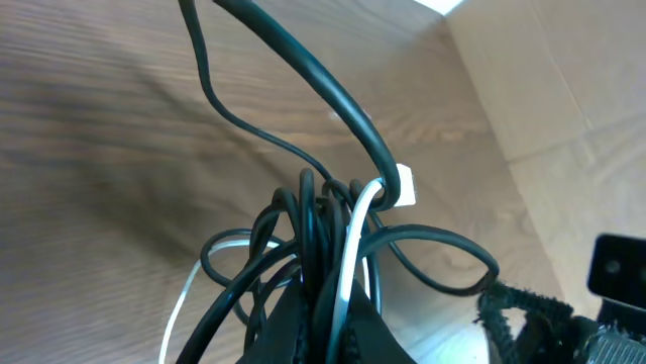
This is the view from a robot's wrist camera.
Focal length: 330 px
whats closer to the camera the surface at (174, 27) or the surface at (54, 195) surface at (54, 195)
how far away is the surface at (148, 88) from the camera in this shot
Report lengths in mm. 282
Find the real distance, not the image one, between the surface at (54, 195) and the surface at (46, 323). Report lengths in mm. 80
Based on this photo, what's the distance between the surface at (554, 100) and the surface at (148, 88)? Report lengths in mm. 764
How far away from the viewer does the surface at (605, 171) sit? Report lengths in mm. 642
